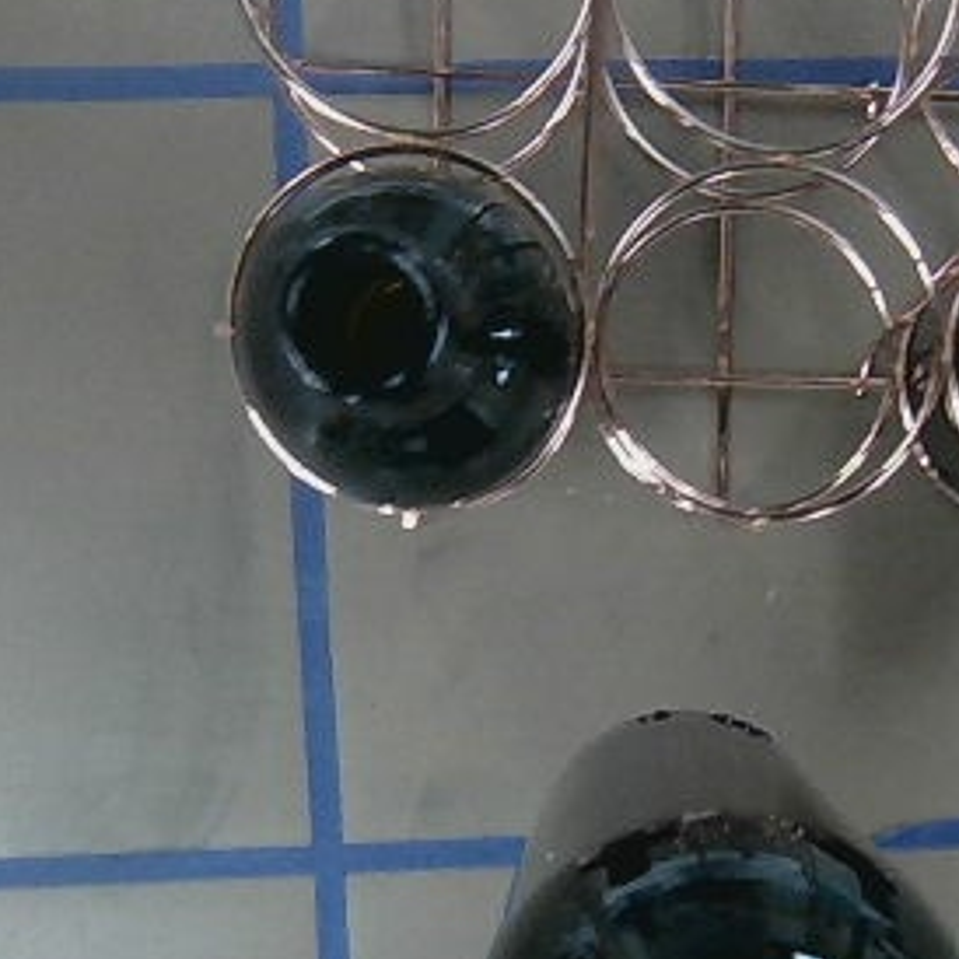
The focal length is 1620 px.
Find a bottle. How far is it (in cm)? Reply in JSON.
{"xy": [407, 309], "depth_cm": 24.8}
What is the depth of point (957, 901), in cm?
52.6
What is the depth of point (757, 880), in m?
0.208
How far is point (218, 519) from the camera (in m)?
0.498
